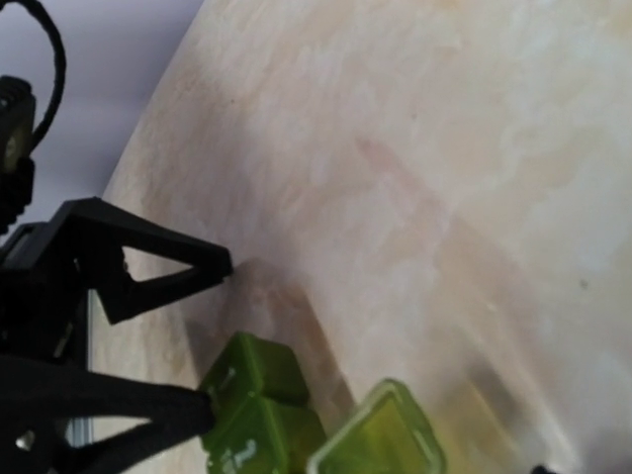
the surface at x=559, y=410 depth estimate (centimeters): 10.5
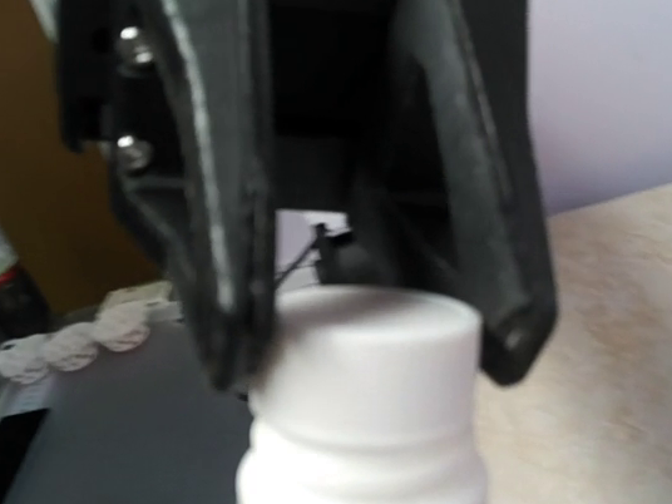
the surface at x=126, y=503 depth estimate (centimeters): 51.9
